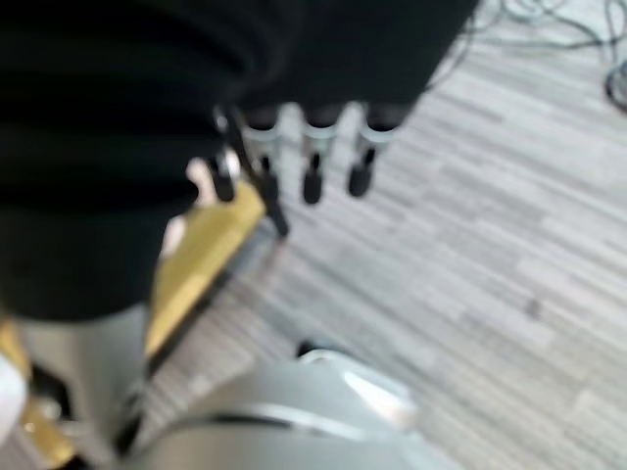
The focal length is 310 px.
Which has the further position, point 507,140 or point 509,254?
point 507,140

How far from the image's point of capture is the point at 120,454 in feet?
0.389

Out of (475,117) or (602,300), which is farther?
(475,117)

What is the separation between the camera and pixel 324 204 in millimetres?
731

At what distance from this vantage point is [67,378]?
3.12 inches

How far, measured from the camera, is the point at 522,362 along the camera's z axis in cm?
57.0

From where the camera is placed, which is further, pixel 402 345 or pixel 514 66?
pixel 514 66

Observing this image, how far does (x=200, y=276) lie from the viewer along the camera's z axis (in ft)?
1.860

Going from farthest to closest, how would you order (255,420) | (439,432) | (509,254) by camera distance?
(509,254) > (439,432) > (255,420)

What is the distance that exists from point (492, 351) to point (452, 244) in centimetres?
22.0

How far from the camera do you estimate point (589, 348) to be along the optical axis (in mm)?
565

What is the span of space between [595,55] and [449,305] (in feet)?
2.622

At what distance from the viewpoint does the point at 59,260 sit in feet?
0.199

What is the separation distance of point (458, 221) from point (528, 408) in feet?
1.217

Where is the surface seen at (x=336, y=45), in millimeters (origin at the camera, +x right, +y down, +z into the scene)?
(9, -49, 75)

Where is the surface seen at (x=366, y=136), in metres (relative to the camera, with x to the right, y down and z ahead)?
(0.028, -0.047, 0.128)

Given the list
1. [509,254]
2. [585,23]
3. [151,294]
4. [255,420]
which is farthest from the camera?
[585,23]

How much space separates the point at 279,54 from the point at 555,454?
736 millimetres

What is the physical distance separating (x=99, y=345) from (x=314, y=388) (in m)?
0.129

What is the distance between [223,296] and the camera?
2.216 feet

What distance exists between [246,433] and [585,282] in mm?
749

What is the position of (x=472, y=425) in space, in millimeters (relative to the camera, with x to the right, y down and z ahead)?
(303, 308, 545)

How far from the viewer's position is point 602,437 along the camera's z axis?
20.27 inches
